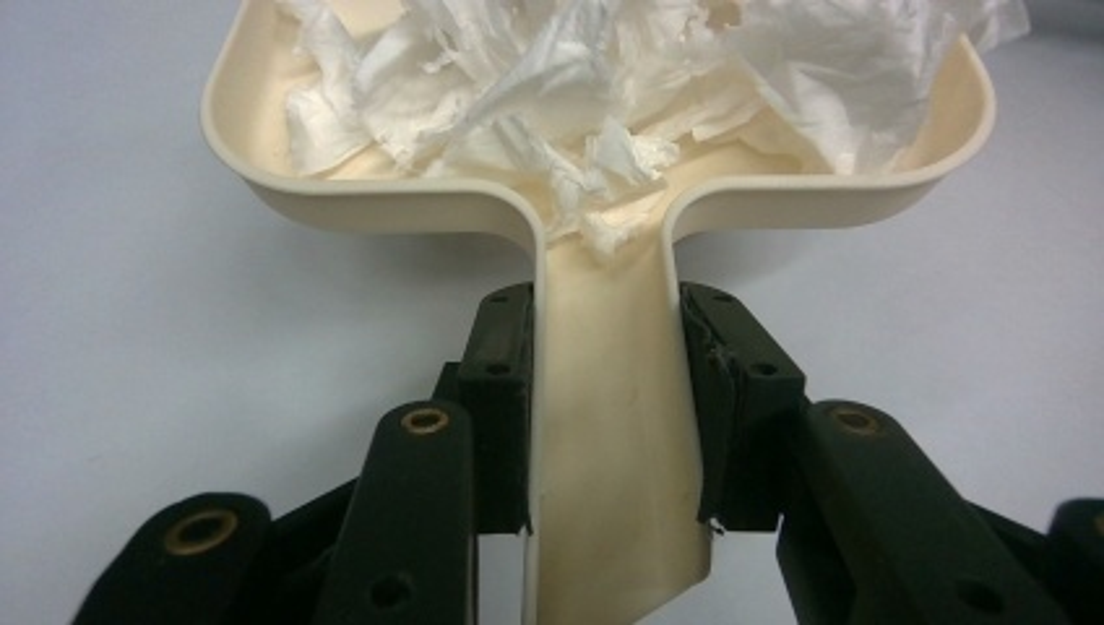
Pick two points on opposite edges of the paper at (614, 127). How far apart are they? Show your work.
Real size ≈ 13.5 cm
Endpoints: (290, 127), (920, 127)
Size in the image = 920 − 290 = 630 px
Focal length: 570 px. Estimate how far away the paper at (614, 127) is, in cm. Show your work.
Distance = focal length × real size / size in the image = 570 × 13.5 / 630 = 12.2 cm
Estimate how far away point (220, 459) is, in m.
0.17
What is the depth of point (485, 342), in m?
0.08
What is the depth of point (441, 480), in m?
0.06
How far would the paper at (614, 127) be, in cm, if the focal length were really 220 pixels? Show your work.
Distance = focal length × real size / size in the image = 220 × 13.5 / 630 = 4.7 cm
